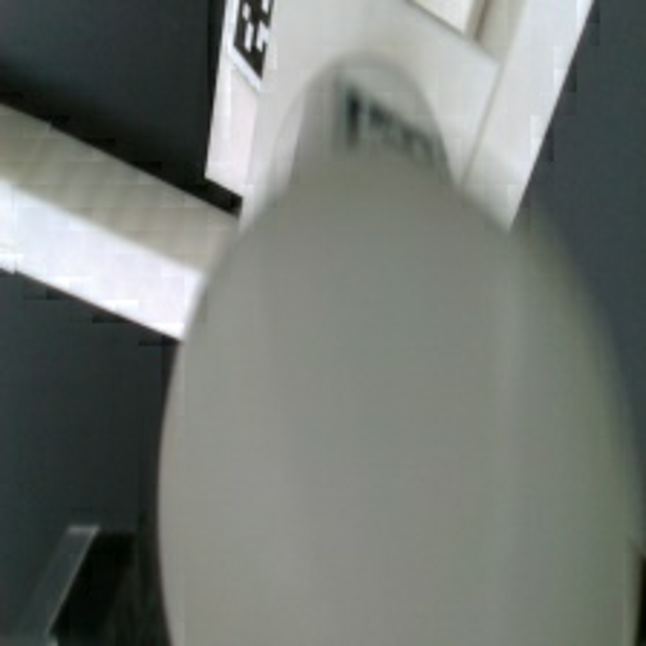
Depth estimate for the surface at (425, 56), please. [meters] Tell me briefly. The surface at (425, 56) has a depth from the camera of 0.116 m.
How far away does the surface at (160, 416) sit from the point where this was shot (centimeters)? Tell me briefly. Seen from the camera, the surface at (160, 416) lies at a depth of 23.4 cm.
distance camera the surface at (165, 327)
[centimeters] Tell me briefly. The distance between the lens and the surface at (165, 327) is 17.8 cm.
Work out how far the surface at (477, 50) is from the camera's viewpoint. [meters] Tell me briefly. The depth of the surface at (477, 50) is 0.117 m.
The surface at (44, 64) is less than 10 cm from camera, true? nope
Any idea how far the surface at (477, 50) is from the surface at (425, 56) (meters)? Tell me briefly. The distance from the surface at (477, 50) to the surface at (425, 56) is 0.014 m.
